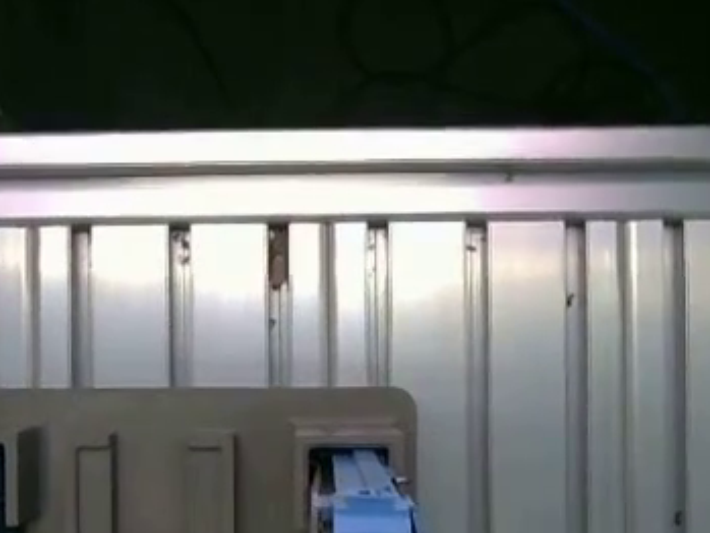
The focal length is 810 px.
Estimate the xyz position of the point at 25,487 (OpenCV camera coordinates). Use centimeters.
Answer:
(-12.4, 8.3, 29.0)

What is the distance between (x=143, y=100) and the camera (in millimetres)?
1178

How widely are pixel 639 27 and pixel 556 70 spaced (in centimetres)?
13.7

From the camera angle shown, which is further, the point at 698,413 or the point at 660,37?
the point at 660,37

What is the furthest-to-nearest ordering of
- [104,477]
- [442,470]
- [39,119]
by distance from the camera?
[39,119] → [442,470] → [104,477]

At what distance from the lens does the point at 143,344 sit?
12.64 inches

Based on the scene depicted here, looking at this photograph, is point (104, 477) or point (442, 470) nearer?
point (104, 477)

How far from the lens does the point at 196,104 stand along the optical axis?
1.180 meters

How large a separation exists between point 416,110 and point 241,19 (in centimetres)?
28.6

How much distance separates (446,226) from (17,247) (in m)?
0.174

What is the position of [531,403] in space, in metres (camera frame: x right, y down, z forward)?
(0.071, 0.056, 0.326)

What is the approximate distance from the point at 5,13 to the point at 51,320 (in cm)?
102.7

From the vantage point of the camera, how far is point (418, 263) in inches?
13.00

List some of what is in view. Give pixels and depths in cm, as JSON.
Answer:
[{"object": "fixture", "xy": [131, 525], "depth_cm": 30.3}]

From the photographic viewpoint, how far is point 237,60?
1.191 m

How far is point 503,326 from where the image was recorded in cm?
32.9

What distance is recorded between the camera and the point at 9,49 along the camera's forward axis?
3.877ft

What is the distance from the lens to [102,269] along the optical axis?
32.4 cm
